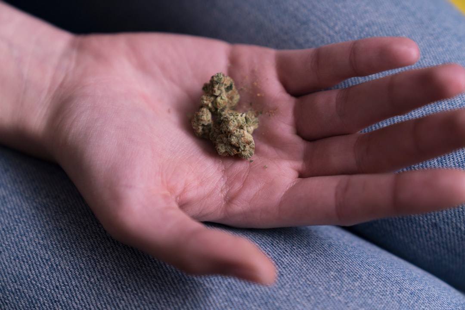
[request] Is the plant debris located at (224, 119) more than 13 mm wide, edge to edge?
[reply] Yes.
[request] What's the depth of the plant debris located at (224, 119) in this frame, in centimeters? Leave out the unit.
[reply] 16.8
